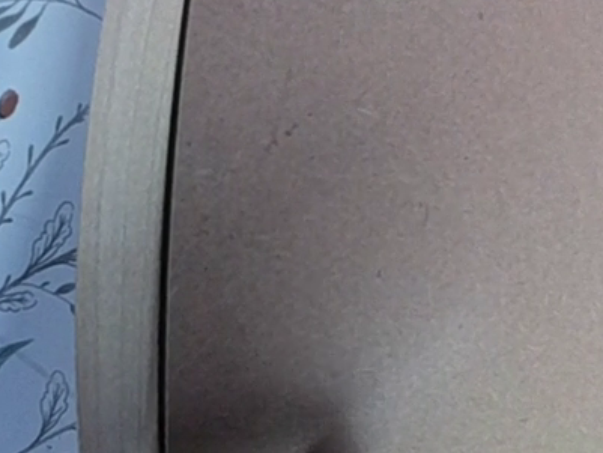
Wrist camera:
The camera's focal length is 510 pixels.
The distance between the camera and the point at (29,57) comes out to 11.9 cm.
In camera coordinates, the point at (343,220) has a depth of 11.7 cm.
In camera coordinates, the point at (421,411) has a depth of 12.1 cm.
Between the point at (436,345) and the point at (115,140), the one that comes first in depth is the point at (115,140).
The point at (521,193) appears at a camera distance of 13.3 cm.
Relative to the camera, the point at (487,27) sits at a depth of 13.3 cm.
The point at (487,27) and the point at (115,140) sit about 10.5 cm from each other.
